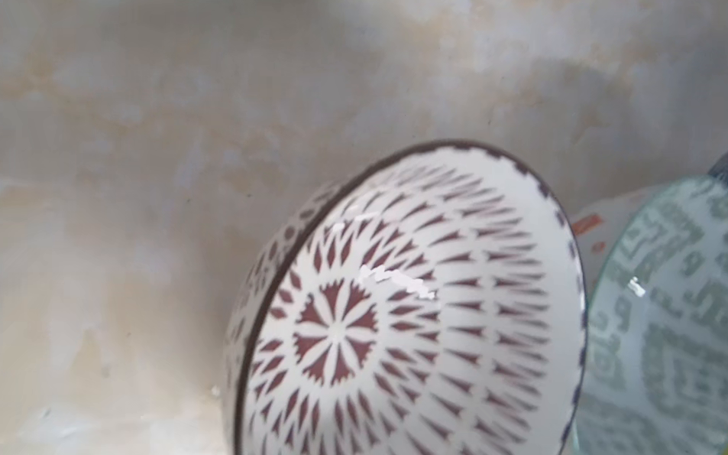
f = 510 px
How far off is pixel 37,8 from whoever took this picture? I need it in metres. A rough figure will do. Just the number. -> 0.11
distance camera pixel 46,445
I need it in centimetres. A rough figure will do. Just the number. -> 13
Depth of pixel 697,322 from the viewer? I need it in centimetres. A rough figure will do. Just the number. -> 25
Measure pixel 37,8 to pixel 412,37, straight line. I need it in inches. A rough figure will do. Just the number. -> 5
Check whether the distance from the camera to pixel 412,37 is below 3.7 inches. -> no
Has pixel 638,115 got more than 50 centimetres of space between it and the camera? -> no
